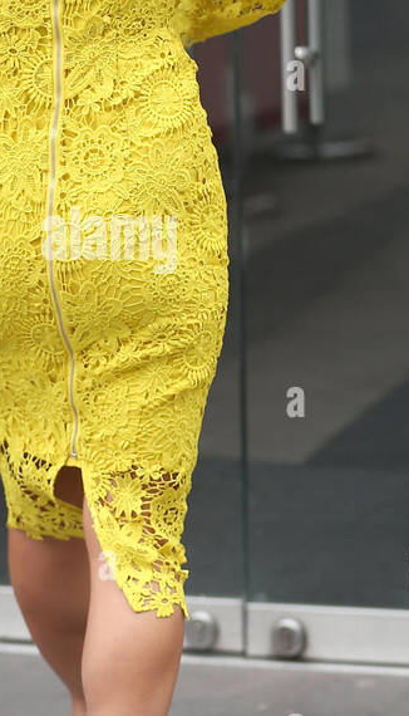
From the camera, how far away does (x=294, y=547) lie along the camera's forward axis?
492cm

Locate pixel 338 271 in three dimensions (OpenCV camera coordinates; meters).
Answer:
(0.26, -0.17, 4.82)

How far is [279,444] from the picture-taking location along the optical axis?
4.88 m

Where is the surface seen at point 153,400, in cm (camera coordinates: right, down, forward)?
(-7, 6, 344)

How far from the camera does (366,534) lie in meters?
4.87

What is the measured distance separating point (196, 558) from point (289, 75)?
3.29ft

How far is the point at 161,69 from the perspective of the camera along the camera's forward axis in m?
3.42

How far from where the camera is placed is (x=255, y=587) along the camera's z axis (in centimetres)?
494

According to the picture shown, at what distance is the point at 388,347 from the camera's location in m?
4.82

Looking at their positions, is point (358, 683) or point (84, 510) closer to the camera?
point (84, 510)

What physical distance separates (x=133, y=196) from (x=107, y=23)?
0.24m

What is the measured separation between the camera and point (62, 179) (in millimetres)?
3382

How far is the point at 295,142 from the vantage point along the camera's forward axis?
15.7 feet

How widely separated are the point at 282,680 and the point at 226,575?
26 cm

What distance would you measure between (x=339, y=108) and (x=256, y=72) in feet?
0.59

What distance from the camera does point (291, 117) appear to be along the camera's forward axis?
4.75 metres

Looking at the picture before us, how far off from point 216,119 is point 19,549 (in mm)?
1346

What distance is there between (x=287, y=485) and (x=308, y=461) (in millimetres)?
66

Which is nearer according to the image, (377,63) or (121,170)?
(121,170)

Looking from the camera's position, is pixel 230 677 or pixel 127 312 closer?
pixel 127 312

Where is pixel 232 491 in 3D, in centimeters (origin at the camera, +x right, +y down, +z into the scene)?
(6, 27, 492)
